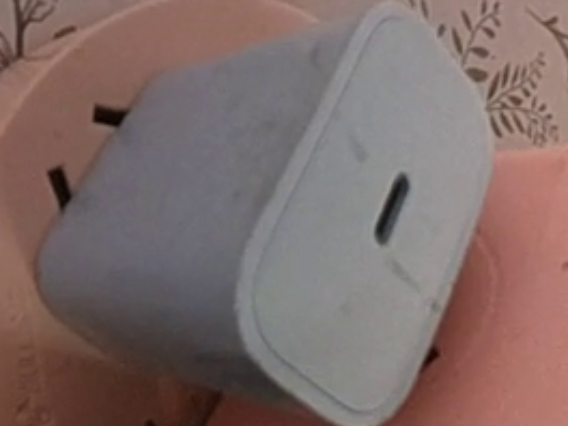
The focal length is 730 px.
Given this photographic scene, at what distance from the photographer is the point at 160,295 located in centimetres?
6.9

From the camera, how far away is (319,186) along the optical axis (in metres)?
0.068

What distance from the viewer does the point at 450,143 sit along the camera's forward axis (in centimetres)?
8.0

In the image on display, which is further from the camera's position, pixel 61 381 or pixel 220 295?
pixel 61 381

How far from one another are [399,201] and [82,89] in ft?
0.151

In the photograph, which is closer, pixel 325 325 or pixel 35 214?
pixel 325 325

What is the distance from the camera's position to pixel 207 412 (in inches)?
4.13

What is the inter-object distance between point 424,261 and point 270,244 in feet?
0.068

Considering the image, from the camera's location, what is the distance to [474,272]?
91mm

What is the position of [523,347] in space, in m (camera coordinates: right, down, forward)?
(0.028, 0.016, 0.081)

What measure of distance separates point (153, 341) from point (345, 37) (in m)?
0.036

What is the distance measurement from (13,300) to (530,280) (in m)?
0.064

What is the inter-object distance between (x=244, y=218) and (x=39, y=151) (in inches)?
1.52

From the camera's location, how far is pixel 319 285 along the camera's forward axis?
0.067m

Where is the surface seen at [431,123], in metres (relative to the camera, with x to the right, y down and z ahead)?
(0.016, -0.009, 0.078)

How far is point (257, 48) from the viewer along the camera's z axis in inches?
3.29

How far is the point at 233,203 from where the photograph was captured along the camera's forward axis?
68 mm

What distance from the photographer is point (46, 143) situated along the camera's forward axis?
9.2cm

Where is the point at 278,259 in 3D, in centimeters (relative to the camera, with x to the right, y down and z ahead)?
(0.0, 0.4, 6.4)

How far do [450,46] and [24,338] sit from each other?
6.14 inches

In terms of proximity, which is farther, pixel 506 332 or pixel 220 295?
pixel 506 332
